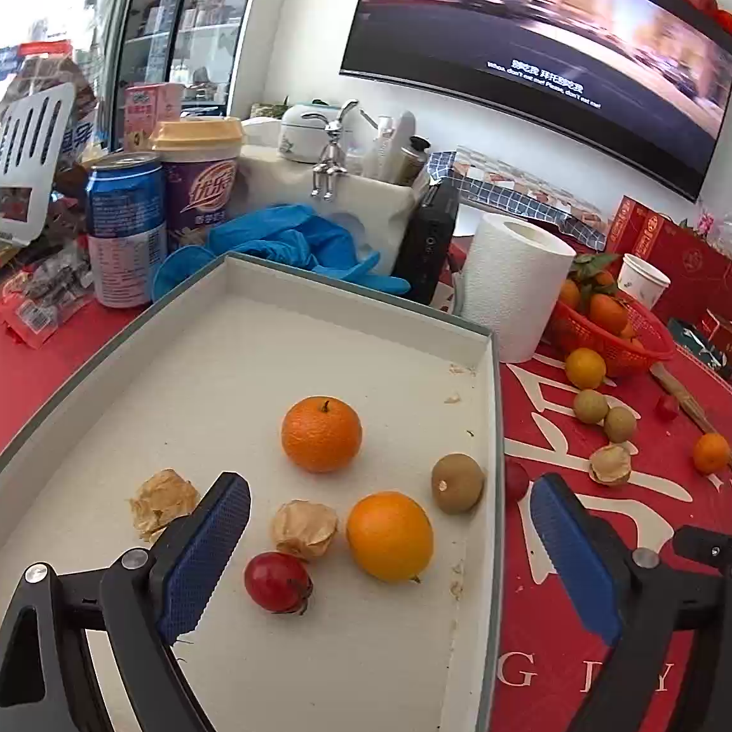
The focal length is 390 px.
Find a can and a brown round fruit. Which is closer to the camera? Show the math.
Can: at (124, 237), depth ≈ 21.0 cm
Brown round fruit: at (457, 475), depth ≈ 17.4 cm
Compare the depths: 17.4 < 21.0
Closer: brown round fruit
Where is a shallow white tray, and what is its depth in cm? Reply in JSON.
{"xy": [335, 319], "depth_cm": 28.2}
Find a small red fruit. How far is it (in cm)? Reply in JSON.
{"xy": [276, 581], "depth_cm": 11.8}
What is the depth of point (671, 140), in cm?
124.9
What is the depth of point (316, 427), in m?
0.167
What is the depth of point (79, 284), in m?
0.238
